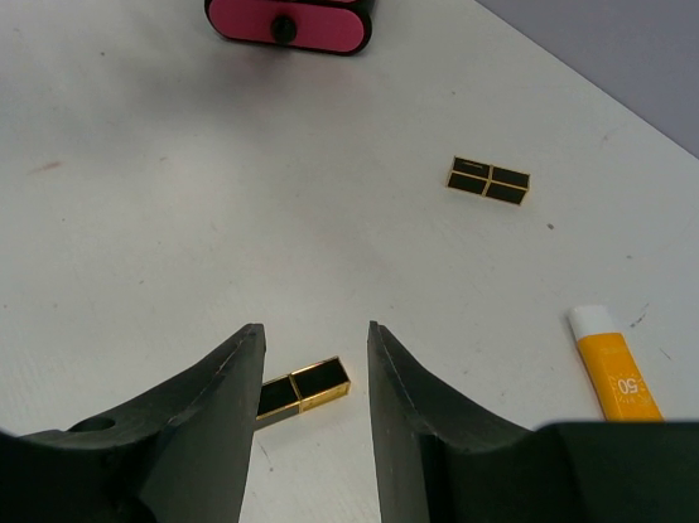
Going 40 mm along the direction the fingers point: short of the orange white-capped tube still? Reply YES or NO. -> YES
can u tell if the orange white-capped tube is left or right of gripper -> right
